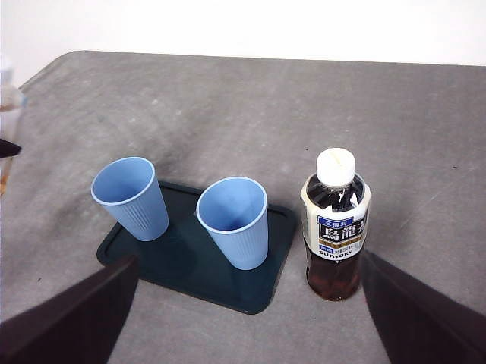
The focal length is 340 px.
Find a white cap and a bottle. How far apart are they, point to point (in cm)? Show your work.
White cap: pixel (335, 161), depth ≈ 27.9 cm
Bottle: pixel (335, 193), depth ≈ 28.9 cm
Gap in the image plane ≈ 2.7 cm
Depth gap = 28.9 − 27.9 = 1.0 cm
Distance = √(gap in the image plane² + depth gap²) = √(2.7² + 1.0²) = 2.9 cm
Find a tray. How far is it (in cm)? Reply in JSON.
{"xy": [183, 261], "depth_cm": 47.1}
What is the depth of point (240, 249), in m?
0.400
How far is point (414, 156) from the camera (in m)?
0.540
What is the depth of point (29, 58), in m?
1.068
